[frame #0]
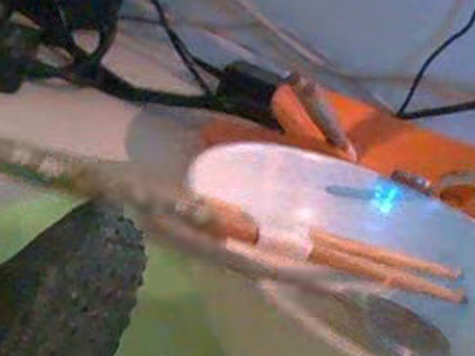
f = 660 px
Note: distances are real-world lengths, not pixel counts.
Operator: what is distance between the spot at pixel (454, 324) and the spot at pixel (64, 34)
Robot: It's about 36 centimetres.
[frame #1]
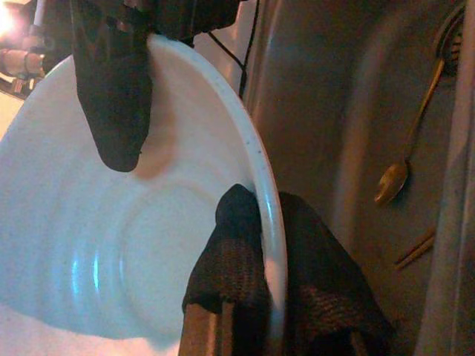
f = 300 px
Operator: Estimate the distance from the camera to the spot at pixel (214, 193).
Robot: The camera is 12 centimetres from the spot at pixel (214, 193).
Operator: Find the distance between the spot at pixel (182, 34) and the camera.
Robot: Looks like 10 centimetres.
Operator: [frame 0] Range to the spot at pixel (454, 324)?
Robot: Estimated at 27 centimetres.
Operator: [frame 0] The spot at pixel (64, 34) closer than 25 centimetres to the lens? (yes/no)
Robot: No.
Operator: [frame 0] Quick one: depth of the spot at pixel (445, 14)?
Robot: Around 54 centimetres.
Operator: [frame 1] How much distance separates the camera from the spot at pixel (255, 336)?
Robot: Its depth is about 6 centimetres.
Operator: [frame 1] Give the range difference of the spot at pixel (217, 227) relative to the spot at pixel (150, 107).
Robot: Looks like -5 centimetres.
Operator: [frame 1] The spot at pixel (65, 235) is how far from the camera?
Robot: 17 centimetres, roughly.
